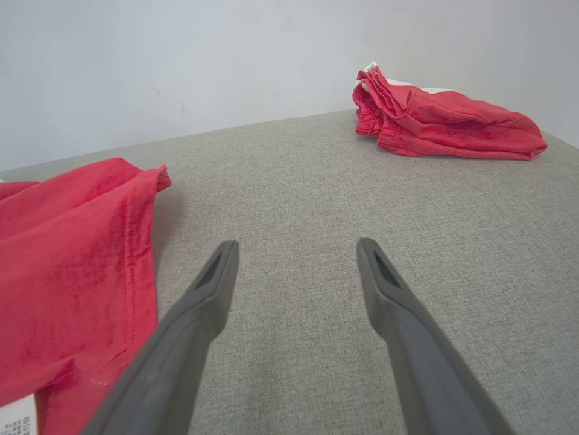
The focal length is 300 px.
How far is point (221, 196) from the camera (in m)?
0.267
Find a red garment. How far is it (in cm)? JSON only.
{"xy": [424, 124], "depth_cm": 27.7}
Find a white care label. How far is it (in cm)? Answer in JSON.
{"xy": [14, 417], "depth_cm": 13.6}
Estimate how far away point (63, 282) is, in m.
0.171
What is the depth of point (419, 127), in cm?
27.4
